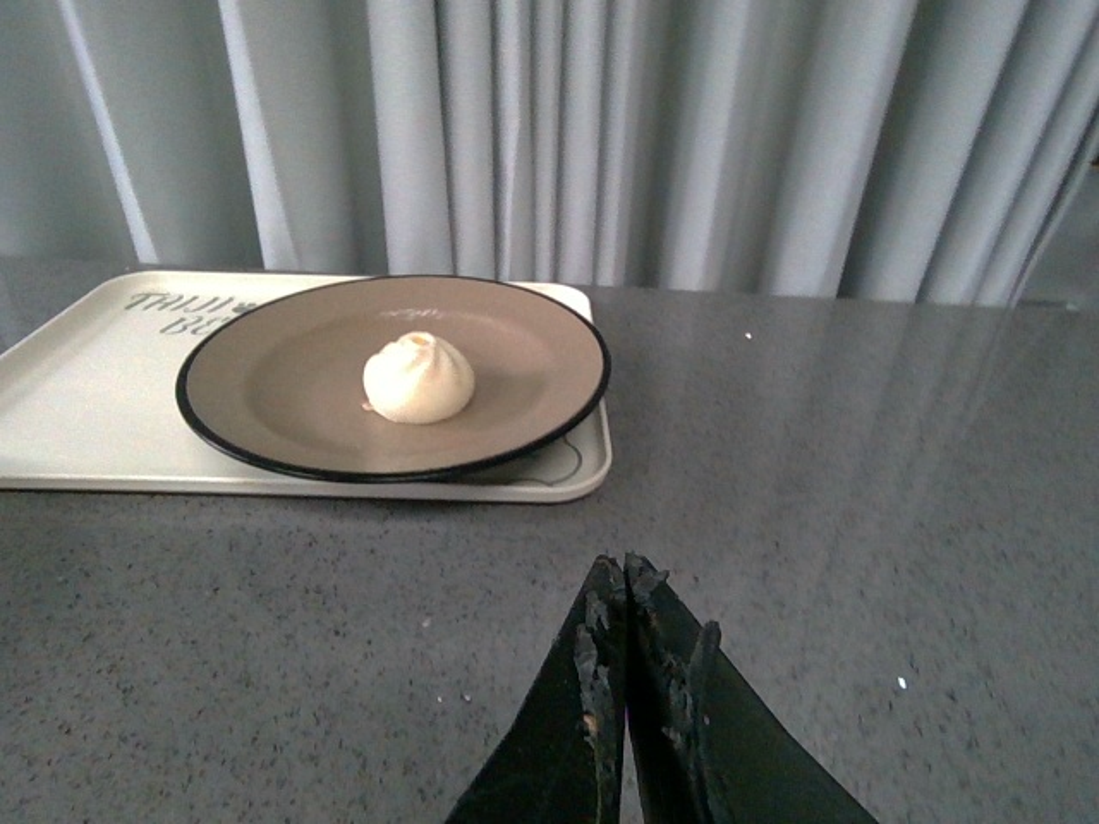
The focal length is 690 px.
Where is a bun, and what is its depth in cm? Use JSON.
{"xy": [416, 378], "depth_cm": 35.3}
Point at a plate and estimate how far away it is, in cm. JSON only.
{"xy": [273, 385], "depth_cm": 38.0}
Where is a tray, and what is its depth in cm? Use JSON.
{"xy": [85, 395], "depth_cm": 43.0}
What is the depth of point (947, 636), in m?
0.286
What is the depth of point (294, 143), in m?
0.549
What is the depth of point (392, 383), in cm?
35.6
